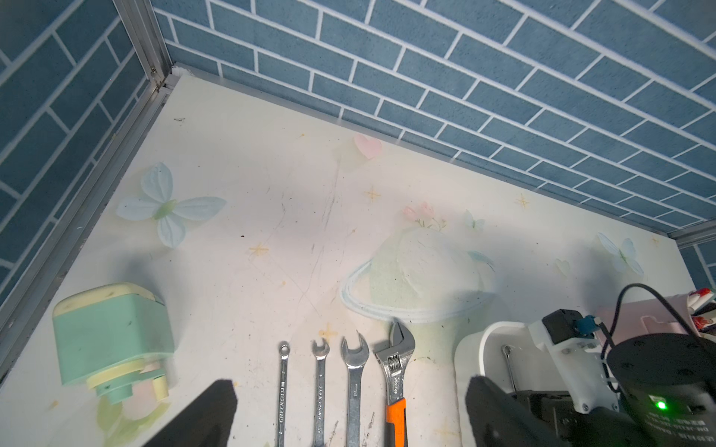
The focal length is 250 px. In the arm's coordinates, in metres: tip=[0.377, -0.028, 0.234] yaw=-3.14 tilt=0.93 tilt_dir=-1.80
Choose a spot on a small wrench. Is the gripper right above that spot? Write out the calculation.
Small wrench: pixel (284, 349)
Where the gripper would land: (294, 367)
Gap right in the picture ≈ -0.013 m
Gap up in the picture ≈ 0.017 m
Picture right, in the arm's axes = (cos(yaw), sin(yaw)) = (cos(-3.14), sin(-3.14)) = (-1.000, -0.002)
Picture up, in the arm's axes = (-sin(yaw), cos(yaw)) = (0.002, -1.000)
Move = gap right × picture right + gap up × picture up = -0.013 × (-1.000, -0.002) + 0.017 × (0.002, -1.000) = (0.013, -0.017) m
Goal = tip + move = (0.377, -0.028) + (0.013, -0.017) = (0.390, -0.045) m
Length of the move = √(0.013² + (-0.017)²) = 0.021 m
Lined up (within 0.02 m)? 0.021 ≥ 0.02, so no
